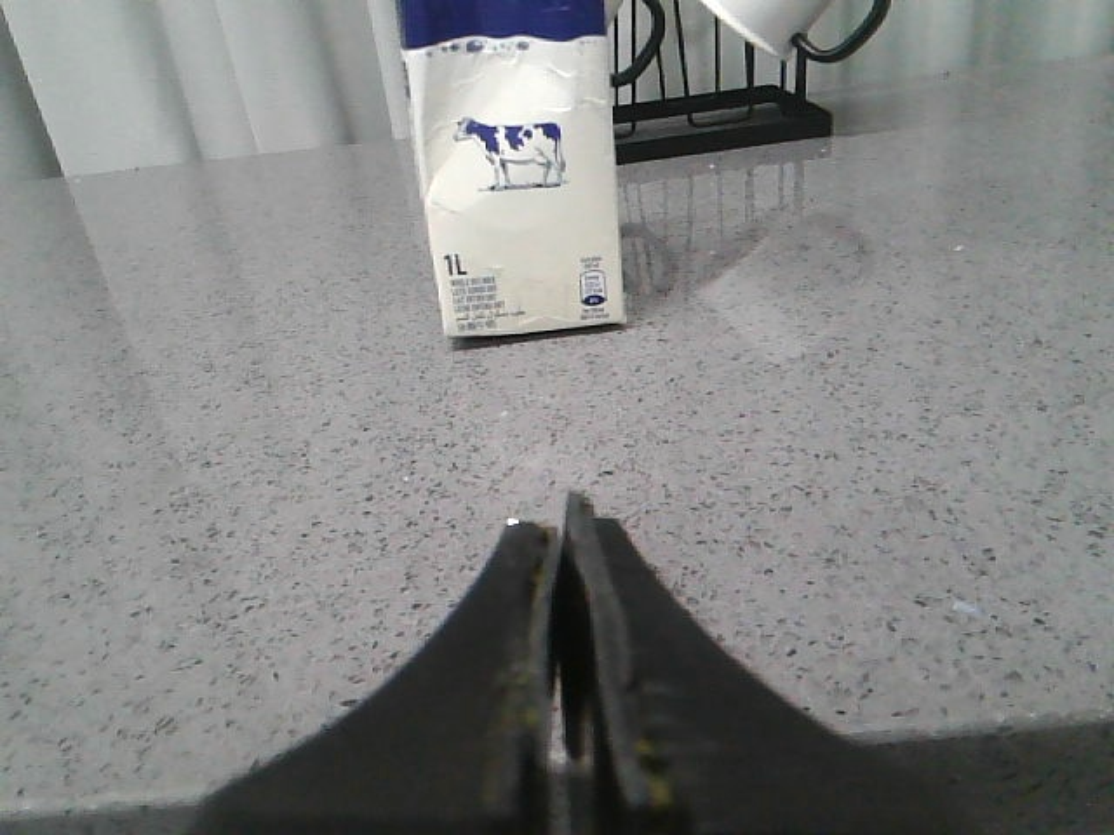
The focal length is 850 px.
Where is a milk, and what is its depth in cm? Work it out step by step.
Pixel: (514, 192)
Opposite edges: (417, 171), (615, 160)
Apparent span = √((615 - 417)² + (171 - 160)²) = 198 px
Real span ≈ 7.2 cm
Distance from the camera = focal length × real span / apparent span = 850 × 7.2 / 198 = 30.9 cm
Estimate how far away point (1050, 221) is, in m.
0.391
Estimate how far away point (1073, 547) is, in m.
0.205
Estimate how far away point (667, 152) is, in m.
0.580
